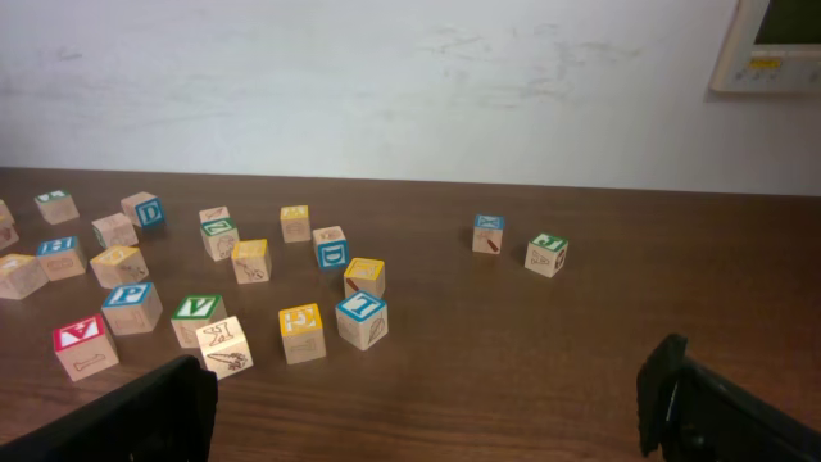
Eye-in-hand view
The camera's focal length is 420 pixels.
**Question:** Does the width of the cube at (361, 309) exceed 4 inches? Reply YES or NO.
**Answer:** NO

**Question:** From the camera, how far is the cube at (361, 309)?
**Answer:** 32.7 centimetres

